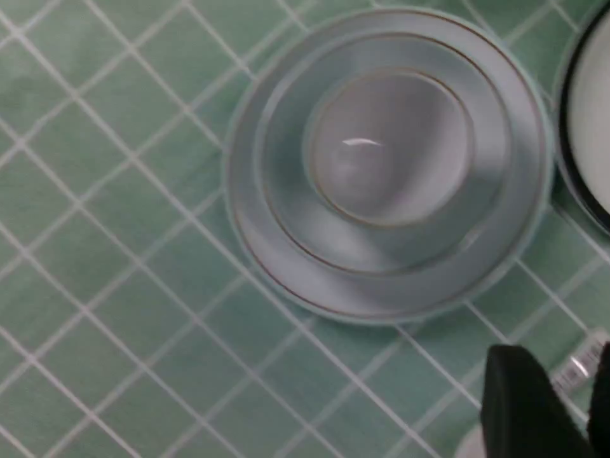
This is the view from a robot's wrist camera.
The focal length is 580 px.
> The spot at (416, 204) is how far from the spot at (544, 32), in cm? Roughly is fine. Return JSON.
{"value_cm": 12}
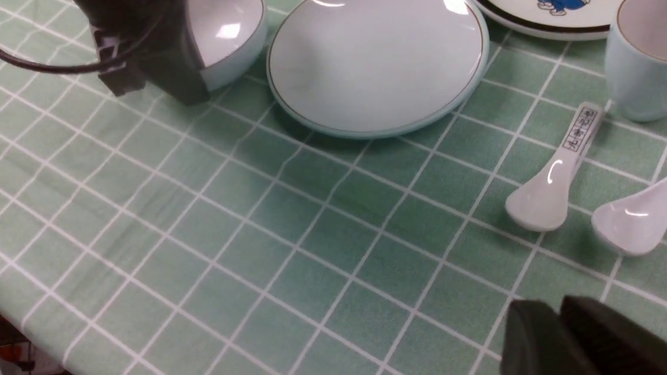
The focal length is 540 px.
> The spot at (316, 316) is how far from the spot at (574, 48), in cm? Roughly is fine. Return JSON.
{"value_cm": 30}
